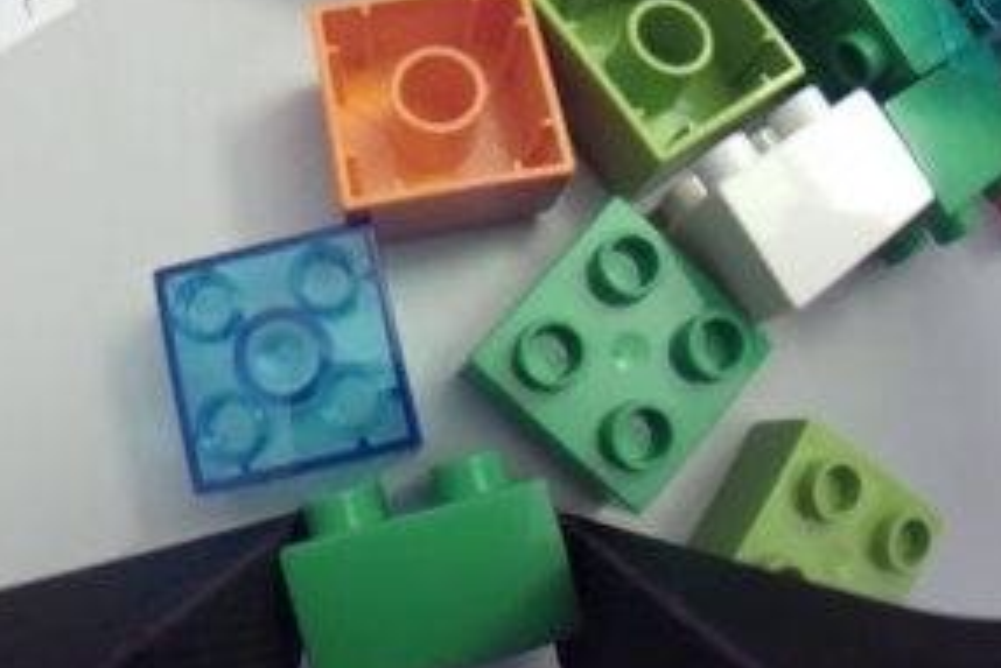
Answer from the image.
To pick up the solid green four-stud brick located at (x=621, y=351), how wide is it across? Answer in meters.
0.031 meters
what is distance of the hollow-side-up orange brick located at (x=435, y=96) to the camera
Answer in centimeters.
11.2 centimeters
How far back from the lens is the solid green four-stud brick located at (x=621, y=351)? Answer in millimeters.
104 millimeters
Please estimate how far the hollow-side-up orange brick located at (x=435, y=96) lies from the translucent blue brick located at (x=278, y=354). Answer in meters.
0.043 meters
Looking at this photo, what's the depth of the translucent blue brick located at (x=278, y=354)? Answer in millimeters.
103 millimeters
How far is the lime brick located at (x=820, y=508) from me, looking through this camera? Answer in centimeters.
9.9 centimeters
